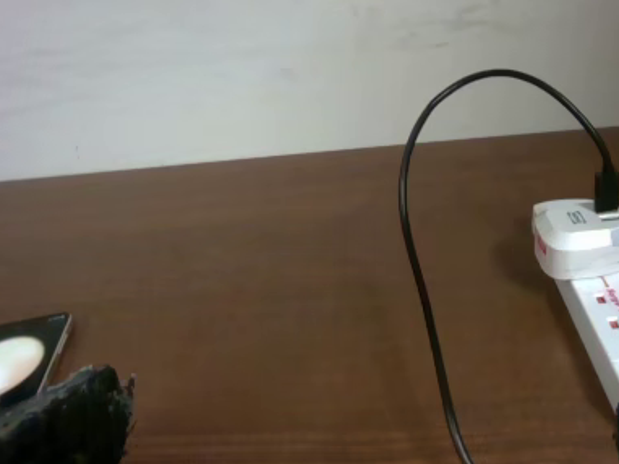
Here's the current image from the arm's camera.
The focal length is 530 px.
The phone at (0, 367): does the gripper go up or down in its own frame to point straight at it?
down

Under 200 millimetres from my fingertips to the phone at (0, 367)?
no

